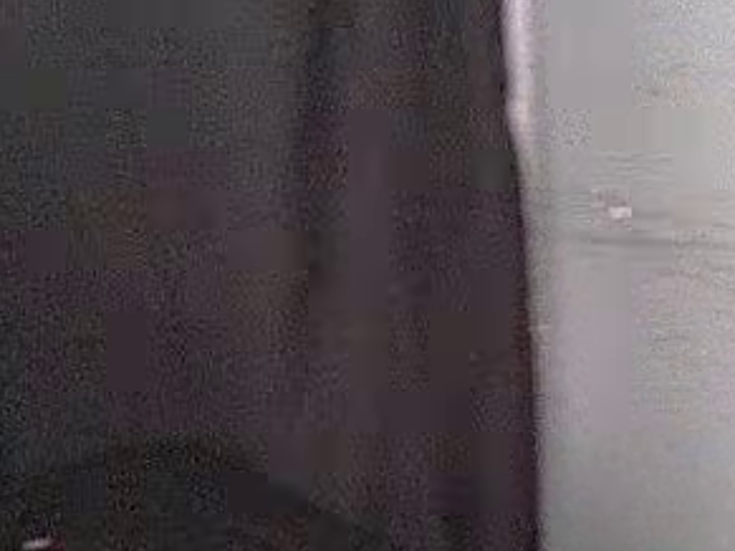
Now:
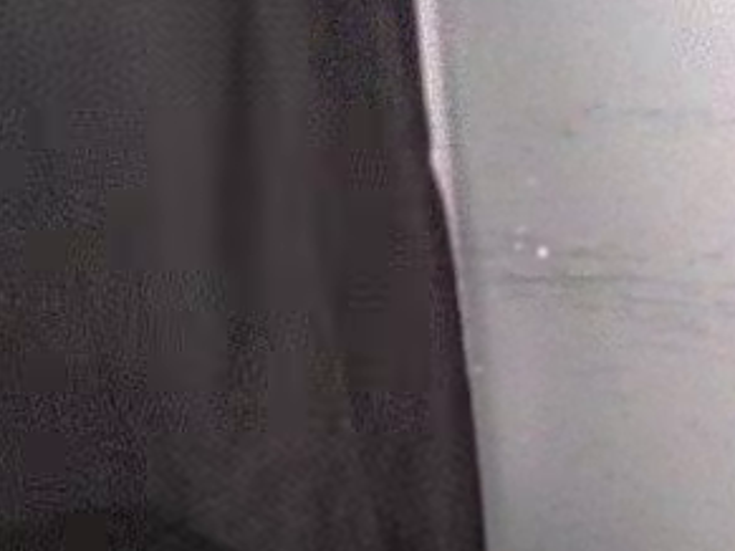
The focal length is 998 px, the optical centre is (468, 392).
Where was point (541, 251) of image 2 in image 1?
[617, 212]
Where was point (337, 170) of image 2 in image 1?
[415, 117]
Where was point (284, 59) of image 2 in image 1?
[369, 0]
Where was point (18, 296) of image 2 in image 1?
[93, 230]
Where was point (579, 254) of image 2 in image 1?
[656, 217]
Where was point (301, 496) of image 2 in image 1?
[360, 444]
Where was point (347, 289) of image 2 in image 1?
[417, 239]
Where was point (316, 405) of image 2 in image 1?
[380, 354]
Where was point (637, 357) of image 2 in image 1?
[710, 325]
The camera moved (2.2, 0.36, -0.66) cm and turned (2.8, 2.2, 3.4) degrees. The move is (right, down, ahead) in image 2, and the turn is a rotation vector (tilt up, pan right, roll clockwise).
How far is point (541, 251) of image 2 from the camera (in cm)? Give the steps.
Same point in image 1: (617, 212)
Lens distortion: small
Without the rotation = (617, 212) rotated by (-2.8, -2.2, -3.4) degrees = (568, 255)
Disparity in x = 568 - 541 = 27 px
Pixels from centre = 568 - 468 = 100 px
Depth = (focal length · move right - pixels from centre · move ahead) / disparity = (998 · 2.2 - 100 · (-0.66)) / 27 = (2195.6 - (-66)) / 27 = 2261.6 / 27 = 83.8 cm
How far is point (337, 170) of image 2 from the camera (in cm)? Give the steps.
Same point in image 1: (415, 117)
Lens distortion: small
Without the rotation = (415, 117) rotated by (-2.8, -2.2, -3.4) degrees = (363, 173)
Disparity in x = 363 - 337 = 26 px
Pixels from centre = 363 - 468 = -105 px
Depth = (focal length · move right - pixels from centre · move ahead) / disparity = (998 · 2.2 - (-105) · (-0.66)) / 26 = (2195.6 - 69.3) / 26 = 2126.3 / 26 = 81.8 cm
